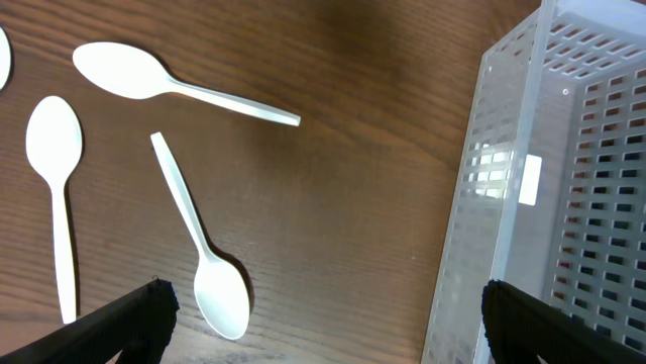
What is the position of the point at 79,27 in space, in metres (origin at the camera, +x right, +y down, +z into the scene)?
(-0.191, -0.121, 0.252)

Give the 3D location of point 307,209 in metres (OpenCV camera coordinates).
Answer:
(-0.015, 0.022, 0.274)

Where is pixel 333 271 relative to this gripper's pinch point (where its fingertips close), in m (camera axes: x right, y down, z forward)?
(0.008, 0.041, 0.181)

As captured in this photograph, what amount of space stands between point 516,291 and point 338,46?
24.9 cm

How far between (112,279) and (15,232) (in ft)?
0.253

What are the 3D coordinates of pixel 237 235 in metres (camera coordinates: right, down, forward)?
(-0.071, 0.042, 0.265)

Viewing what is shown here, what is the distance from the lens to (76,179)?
249 millimetres

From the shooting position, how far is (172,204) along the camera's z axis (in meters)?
0.258

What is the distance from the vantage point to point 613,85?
280 mm

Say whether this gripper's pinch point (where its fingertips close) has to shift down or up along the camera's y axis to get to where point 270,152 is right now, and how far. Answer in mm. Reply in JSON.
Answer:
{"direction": "up", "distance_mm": 59}

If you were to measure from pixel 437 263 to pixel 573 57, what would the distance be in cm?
21.1

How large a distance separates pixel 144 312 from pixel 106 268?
21.2 cm

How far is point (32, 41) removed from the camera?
24.7cm

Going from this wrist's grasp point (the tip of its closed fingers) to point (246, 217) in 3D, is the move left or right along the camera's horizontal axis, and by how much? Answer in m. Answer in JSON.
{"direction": "left", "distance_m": 0.063}

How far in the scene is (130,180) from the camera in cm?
25.4

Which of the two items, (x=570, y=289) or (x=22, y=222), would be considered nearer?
(x=22, y=222)

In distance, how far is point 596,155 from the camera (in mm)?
281

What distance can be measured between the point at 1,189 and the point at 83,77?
0.335 ft

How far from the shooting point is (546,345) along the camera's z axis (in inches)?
2.70

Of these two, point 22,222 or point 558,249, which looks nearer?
point 22,222

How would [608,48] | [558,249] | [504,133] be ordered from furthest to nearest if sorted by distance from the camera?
1. [558,249]
2. [608,48]
3. [504,133]

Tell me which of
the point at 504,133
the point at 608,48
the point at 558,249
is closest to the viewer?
the point at 504,133

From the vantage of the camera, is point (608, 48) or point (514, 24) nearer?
point (608, 48)

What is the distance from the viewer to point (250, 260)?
266 millimetres

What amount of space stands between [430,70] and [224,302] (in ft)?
0.870

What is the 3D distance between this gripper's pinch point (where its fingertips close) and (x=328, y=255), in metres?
0.183

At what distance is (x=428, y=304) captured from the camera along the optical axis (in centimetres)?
28.8
